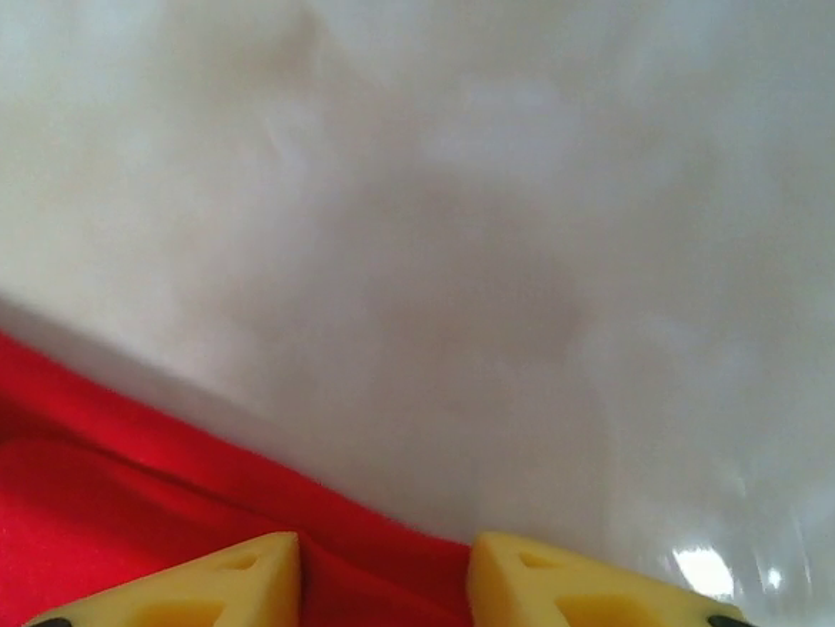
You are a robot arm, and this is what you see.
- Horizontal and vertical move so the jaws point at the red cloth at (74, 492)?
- 55 millimeters left, 9 millimeters up.
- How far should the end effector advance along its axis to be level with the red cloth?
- About 6 millimeters.
